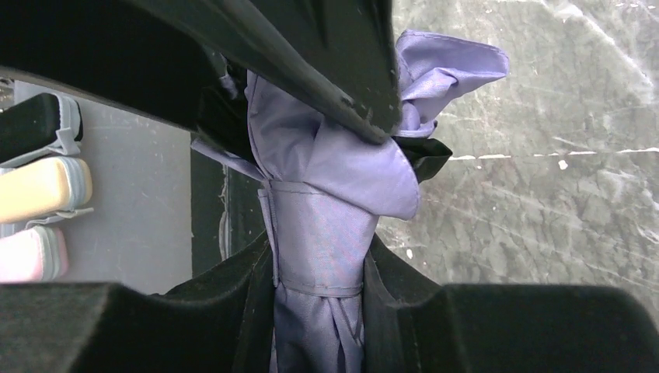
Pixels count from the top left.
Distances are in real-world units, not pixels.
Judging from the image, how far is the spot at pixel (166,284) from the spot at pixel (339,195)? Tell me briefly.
40.2 centimetres or so.

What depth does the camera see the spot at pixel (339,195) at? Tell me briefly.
Somewhere near 9.1 centimetres.

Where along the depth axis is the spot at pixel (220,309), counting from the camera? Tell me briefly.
6.3 centimetres or so.

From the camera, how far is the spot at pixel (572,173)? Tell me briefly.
The camera is 26.1 centimetres from the spot at pixel (572,173).

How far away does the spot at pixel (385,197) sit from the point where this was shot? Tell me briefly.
It's 9.6 centimetres away.

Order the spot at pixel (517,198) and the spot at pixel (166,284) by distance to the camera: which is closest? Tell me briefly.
That would be the spot at pixel (517,198).

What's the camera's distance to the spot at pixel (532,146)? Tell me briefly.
About 27.1 centimetres from the camera.

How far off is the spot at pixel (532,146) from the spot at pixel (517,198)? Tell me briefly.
About 4.4 centimetres, straight-line.

